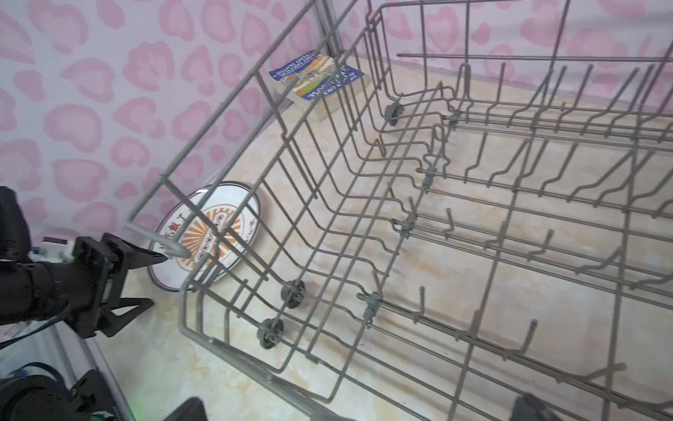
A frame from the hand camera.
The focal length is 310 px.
Query: Looking at this photo, would you say the spot at column 470, row 301 is nearer to the camera than the spot at column 30, row 91? Format: JSON
Result: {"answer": true}
Query: Looking at this photo, would you say the spot at column 575, row 232 is nearer to the camera than the spot at column 132, row 4? Format: JSON
Result: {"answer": true}
Query: Looking at this photo, would you say the spot at column 379, row 252 is nearer to the camera than the spot at column 225, row 128? Format: JSON
Result: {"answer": true}
Query: How distant is the spot at column 30, row 91 from the spot at column 575, row 232 (inches)? Format: JSON
Result: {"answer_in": 29.3}
